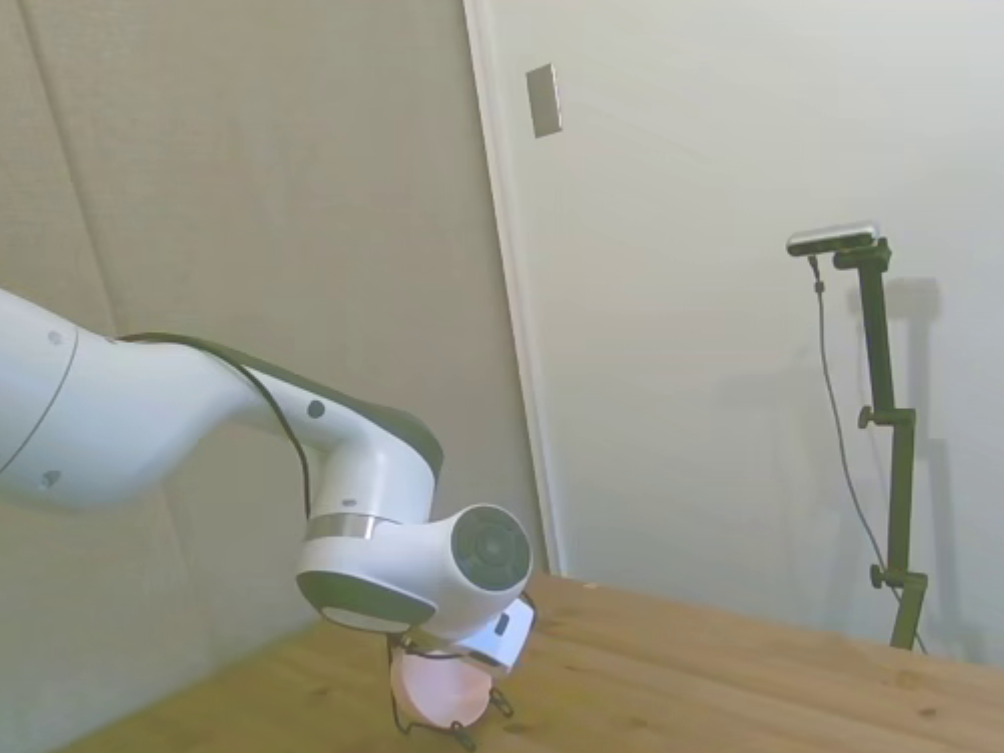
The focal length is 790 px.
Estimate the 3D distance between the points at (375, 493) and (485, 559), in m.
0.104
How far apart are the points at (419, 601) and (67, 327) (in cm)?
29.6
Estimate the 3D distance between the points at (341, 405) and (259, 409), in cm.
6.5
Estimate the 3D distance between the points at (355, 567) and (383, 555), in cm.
2.2
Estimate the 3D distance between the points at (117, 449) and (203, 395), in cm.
7.1
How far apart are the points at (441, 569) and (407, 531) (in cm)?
4.1
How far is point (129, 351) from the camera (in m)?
0.477
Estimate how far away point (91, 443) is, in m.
0.440
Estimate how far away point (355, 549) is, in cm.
59.4
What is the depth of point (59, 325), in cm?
44.3
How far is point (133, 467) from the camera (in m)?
0.463
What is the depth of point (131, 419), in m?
0.457
